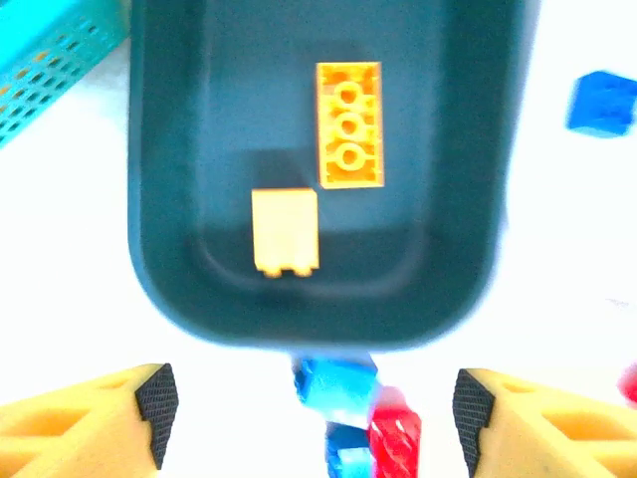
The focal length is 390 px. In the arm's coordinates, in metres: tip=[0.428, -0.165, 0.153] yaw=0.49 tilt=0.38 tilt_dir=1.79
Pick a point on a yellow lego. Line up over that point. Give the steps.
Yellow lego: pixel (348, 87)
Where the gripper would land: (289, 278)
Error right in the image ≈ 0.029 m
Error up in the image ≈ 0.106 m
Image right, in the arm's axes = (cos(yaw), sin(yaw)) = (cos(0.49), sin(0.49)) = (0.882, 0.471)
Image up, in the arm's axes = (-sin(yaw), cos(yaw)) = (-0.471, 0.882)
Move = error right × image right + error up × image up = 0.029 × (0.882, 0.471) + 0.106 × (-0.471, 0.882) = (-0.024, 0.107) m
Goal = tip + move = (0.428, -0.165) + (-0.024, 0.107) = (0.404, -0.058) m
Distance to move = √((-0.024)² + 0.107²) = 0.110 m
Lined up to begin with (within 0.02 m)? 0.110 ≥ 0.02, so no
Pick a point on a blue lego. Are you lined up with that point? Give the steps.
Blue lego: pixel (604, 97)
Where the gripper would land: (289, 278)
Error right in the image ≈ 0.175 m
Error up in the image ≈ 0.106 m
Image right, in the arm's axes = (cos(yaw), sin(yaw)) = (cos(0.49), sin(0.49)) = (0.882, 0.471)
Image up, in the arm's axes = (-sin(yaw), cos(yaw)) = (-0.471, 0.882)
Move = error right × image right + error up × image up = 0.175 × (0.882, 0.471) + 0.106 × (-0.471, 0.882) = (0.104, 0.176) m
Goal = tip + move = (0.428, -0.165) + (0.104, 0.176) = (0.532, 0.011) m
Distance to move = √(0.104² + 0.176²) = 0.204 m
Lined up (within 0.02 m)? 0.204 ≥ 0.02, so no
